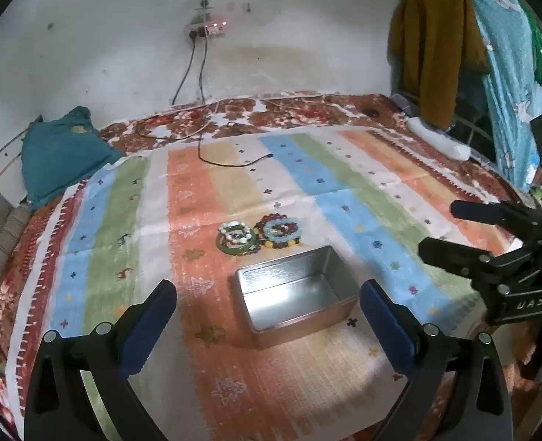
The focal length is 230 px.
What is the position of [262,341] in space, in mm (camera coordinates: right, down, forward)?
(-10, 143, 240)

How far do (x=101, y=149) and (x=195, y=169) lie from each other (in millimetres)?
444

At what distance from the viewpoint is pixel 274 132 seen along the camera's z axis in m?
0.82

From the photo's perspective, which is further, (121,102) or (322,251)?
(121,102)

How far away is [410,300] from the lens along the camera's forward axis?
12.17 inches

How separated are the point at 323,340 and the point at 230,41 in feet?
3.81

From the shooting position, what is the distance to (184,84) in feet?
2.85

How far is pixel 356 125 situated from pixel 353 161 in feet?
1.37

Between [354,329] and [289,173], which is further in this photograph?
[289,173]

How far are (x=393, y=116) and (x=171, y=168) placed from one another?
1147 mm

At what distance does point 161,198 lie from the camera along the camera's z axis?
1.637 feet

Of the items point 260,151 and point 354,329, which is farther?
point 260,151

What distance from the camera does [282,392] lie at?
213 mm

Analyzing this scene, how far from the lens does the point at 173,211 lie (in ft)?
1.52

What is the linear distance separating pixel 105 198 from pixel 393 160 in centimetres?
94.2

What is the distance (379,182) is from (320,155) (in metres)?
0.21

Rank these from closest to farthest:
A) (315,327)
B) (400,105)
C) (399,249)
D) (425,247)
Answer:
(425,247)
(315,327)
(399,249)
(400,105)

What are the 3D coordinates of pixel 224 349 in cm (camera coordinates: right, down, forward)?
(-6.1, 16.8, 25.6)

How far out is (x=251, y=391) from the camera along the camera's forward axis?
21.2cm

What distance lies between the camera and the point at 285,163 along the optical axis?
63.9 centimetres

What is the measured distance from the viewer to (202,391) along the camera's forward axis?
0.21 metres

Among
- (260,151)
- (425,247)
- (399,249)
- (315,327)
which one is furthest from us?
(260,151)

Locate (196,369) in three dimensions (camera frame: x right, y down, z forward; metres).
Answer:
(-0.093, 0.188, 0.228)
